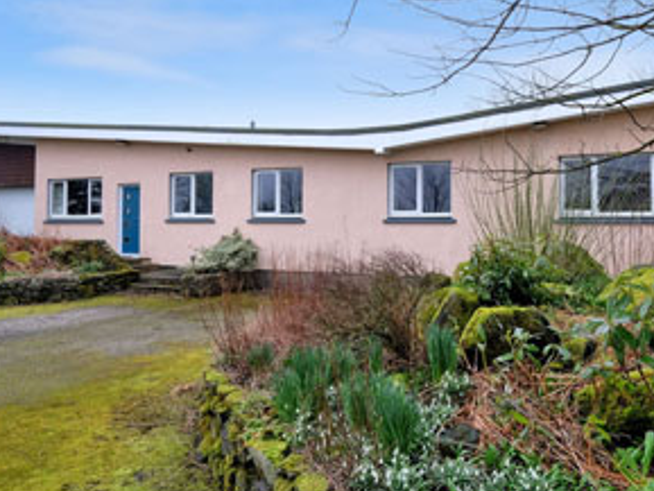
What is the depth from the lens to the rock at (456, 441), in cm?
260.0
